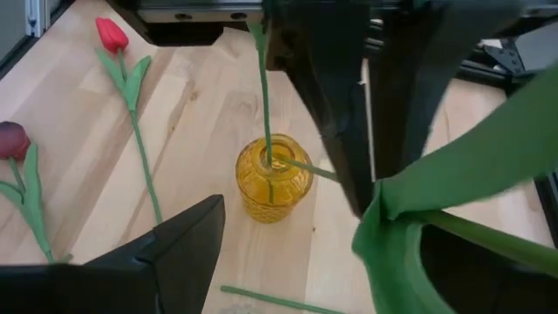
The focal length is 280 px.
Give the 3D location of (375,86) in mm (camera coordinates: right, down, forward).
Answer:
(43, -32, 127)

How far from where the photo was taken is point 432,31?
0.091m

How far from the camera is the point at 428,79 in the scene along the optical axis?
3.92 inches

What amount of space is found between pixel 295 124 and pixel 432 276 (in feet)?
1.038

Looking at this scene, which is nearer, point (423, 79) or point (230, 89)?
point (423, 79)

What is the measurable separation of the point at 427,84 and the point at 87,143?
36.3 cm

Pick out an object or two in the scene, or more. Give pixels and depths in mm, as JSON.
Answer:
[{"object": "yellow vase", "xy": [272, 177], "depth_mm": 231}]

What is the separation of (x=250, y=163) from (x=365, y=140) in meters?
0.144

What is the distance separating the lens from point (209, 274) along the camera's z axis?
9.0 centimetres

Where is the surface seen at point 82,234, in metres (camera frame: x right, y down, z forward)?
(-0.198, 0.078, 0.283)

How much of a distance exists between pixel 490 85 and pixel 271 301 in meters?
0.490

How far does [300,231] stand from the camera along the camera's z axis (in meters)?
0.313

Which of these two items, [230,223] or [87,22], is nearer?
[230,223]

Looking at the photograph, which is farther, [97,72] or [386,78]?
[97,72]

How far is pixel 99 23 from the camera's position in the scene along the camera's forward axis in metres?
0.380

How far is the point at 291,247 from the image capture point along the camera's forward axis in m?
0.303

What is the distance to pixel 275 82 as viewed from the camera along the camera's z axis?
0.418 meters

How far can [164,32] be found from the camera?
0.404ft
